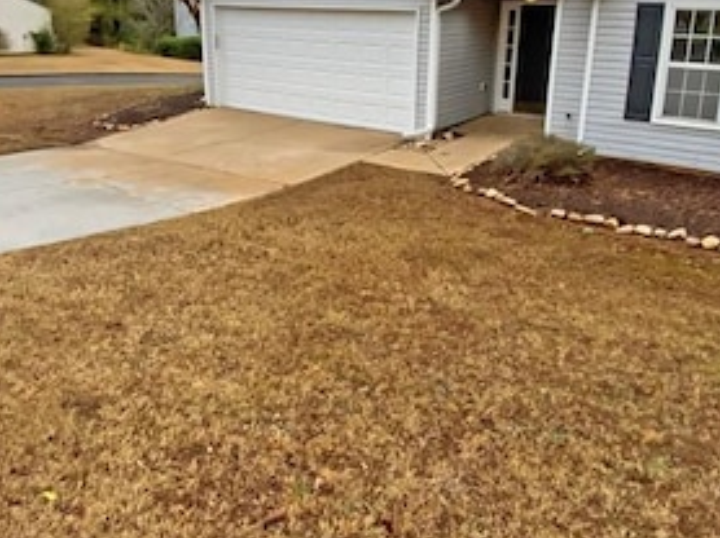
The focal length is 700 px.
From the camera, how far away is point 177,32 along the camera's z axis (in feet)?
139

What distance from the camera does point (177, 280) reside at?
614 cm

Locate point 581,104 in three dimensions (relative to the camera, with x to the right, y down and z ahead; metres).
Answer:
(3.20, -2.44, 9.96)

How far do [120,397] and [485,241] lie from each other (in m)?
4.10

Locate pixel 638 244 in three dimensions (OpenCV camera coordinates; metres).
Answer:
(2.86, -0.31, 7.30)

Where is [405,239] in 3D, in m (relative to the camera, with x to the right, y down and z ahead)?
(0.46, -0.36, 7.26)

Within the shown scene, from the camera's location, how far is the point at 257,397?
14.5 ft

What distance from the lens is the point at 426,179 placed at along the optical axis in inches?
372

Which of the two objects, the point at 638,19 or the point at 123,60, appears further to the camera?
the point at 123,60

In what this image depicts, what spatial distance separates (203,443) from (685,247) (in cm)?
543

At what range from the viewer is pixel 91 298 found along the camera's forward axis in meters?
5.76

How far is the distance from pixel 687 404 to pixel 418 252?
301cm

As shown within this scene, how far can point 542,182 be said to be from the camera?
8.94 meters

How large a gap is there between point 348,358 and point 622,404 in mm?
1750

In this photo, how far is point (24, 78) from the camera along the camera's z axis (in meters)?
25.7

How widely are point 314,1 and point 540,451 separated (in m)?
10.2

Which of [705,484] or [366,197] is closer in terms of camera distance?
[705,484]

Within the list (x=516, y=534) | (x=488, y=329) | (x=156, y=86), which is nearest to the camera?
(x=516, y=534)

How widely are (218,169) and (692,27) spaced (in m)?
6.76

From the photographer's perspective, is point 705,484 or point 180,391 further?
point 180,391

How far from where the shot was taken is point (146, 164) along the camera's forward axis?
413 inches

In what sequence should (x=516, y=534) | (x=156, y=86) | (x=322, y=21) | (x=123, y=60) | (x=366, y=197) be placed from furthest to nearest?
(x=123, y=60), (x=156, y=86), (x=322, y=21), (x=366, y=197), (x=516, y=534)

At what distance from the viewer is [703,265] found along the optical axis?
267 inches
